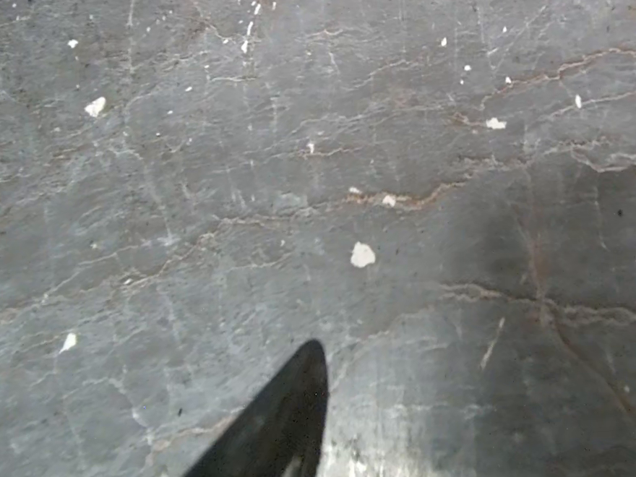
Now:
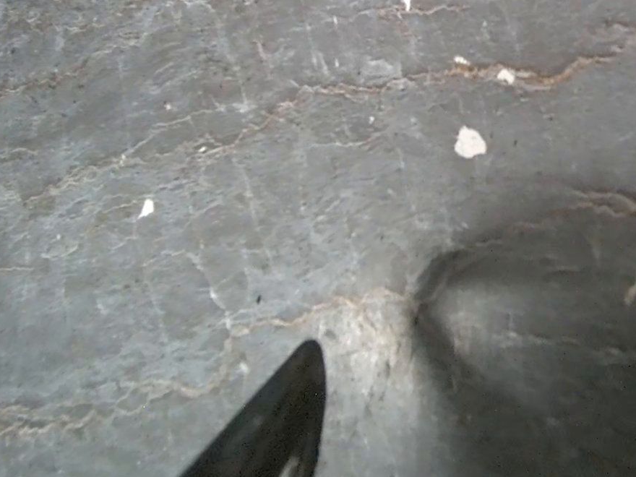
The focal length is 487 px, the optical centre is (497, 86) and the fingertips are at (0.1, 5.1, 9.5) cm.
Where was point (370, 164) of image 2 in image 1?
[281, 280]
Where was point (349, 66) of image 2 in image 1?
[263, 200]
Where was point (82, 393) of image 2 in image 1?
out of view
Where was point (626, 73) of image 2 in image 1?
[474, 193]
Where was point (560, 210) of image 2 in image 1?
[432, 301]
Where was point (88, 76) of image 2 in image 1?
[11, 222]
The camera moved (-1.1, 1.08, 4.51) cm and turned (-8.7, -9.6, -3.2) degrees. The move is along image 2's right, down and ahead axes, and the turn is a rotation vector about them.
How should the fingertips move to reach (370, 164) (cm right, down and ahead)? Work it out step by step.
In image 1: (281, 280)
Lens distortion: small, but non-square pixels can throw off triangulation
Depth ≈ 12.1 cm
Right of the camera = (x - centre x) × depth / focal length = (370 - 497) × 12.1 / 487 = -3.2 cm
Down from the camera = (y - centre y) × depth / focal length = (164 - 86) × 12.1 / 487 = 1.9 cm
From the fingertips = (right, down, depth) - fingertips = (-3.2, 1.9, 12.1) - (0.1, 5.1, 9.5) = (-3.3, -3.2, 2.6) cm
Between the fingers? no
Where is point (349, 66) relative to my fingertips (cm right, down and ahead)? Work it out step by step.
In image 1: (263, 200)
Lens distortion: small, but non-square pixels can throw off triangulation
Depth ≈ 12.5 cm
Right of the camera = (x - centre x) × depth / focal length = (349 - 497) × 12.5 / 487 = -3.8 cm
Down from the camera = (y - centre y) × depth / focal length = (66 - 86) × 12.5 / 487 = -0.5 cm
From the fingertips = (right, down, depth) - fingertips = (-3.8, -0.5, 12.5) - (0.1, 5.1, 9.5) = (-3.9, -5.6, 3.0) cm
Between the fingers? no
